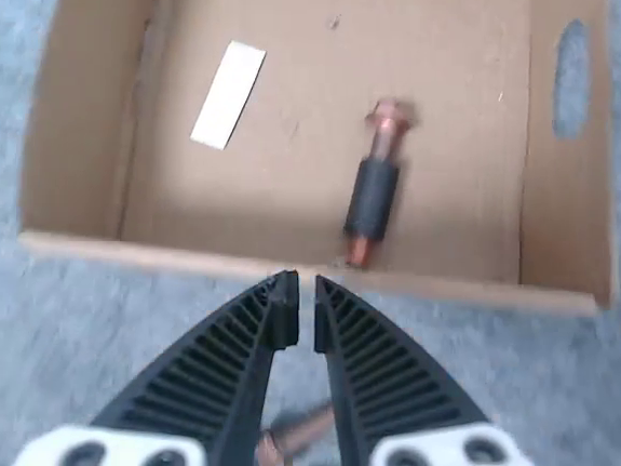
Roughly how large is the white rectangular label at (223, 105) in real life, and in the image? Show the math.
Actual size: about 5.3 cm
Edges: (206, 145), (249, 45)
Size in pixels = sqrt((249 - 206)^2 + (145 - 45)^2) = 109 px
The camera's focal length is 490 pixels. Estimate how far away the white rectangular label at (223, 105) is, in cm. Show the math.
Distance = focal length * actual size / size in pixels = 490 * 5.3 / 109 = 23.8 cm
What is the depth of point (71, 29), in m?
0.180
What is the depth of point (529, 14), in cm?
24.0
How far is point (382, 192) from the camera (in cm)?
21.0
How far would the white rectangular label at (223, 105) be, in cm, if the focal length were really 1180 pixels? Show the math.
Distance = focal length * actual size / size in pixels = 1180 * 5.3 / 109 = 57.4 cm
